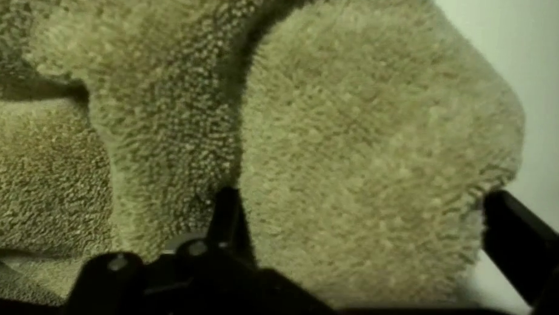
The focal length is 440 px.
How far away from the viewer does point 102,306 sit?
92mm

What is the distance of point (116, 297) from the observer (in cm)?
9.5

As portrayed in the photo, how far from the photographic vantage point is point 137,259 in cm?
11.0

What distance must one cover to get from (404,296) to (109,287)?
0.09m

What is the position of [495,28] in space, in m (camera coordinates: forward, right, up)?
(0.225, 0.108, 0.065)

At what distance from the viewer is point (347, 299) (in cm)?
14.2

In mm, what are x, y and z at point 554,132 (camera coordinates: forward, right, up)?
(220, 135, 12)

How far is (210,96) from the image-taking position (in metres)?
0.14

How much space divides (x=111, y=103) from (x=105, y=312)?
0.236 ft

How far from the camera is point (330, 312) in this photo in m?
0.09

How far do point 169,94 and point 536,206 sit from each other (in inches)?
7.39

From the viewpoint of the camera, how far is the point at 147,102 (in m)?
0.14

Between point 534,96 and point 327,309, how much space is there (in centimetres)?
18.9

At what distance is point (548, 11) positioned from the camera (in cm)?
22.0

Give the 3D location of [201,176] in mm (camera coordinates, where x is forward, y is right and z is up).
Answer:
(155, -27, -7)

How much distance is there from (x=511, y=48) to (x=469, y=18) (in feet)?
0.08

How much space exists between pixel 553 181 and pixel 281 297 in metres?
0.19

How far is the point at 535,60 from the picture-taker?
0.22 metres
